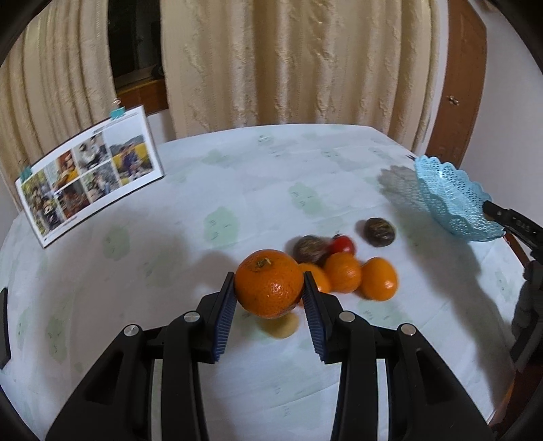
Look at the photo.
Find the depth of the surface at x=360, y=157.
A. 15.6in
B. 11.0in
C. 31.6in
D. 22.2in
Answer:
A
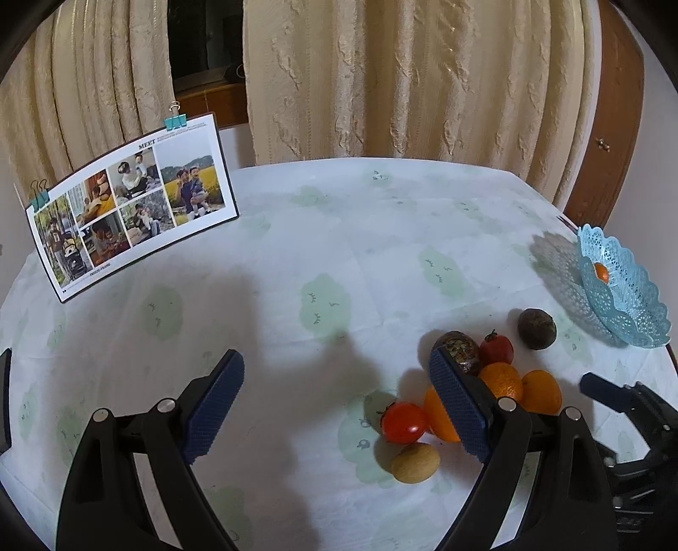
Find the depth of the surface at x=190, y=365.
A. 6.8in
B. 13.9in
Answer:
A
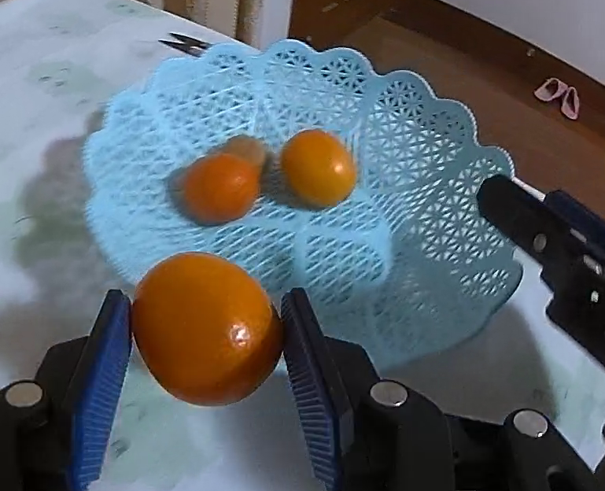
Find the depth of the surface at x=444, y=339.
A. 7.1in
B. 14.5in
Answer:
A
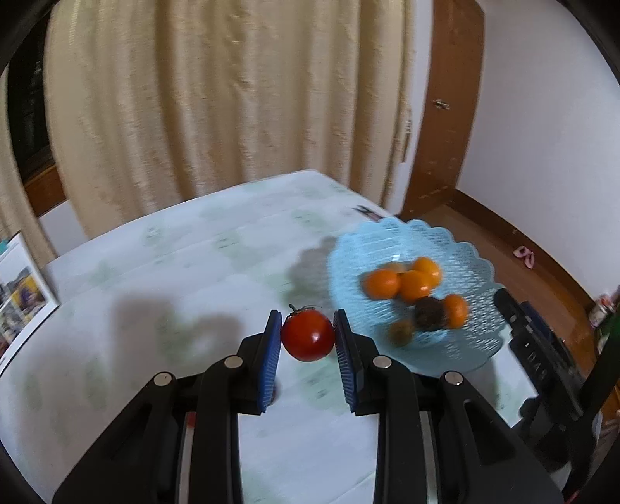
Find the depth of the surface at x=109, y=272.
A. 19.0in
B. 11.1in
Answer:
B
